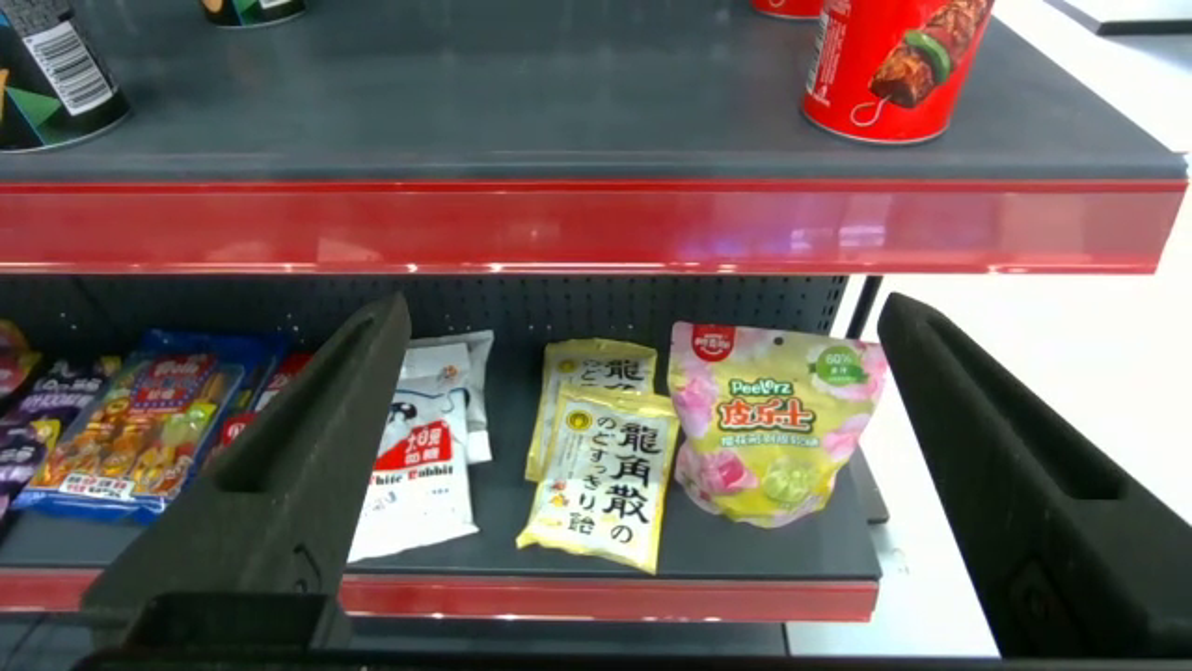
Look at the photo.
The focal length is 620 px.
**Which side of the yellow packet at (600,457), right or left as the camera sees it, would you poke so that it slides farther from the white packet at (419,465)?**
left

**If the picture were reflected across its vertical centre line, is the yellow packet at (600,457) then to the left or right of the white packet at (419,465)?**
left

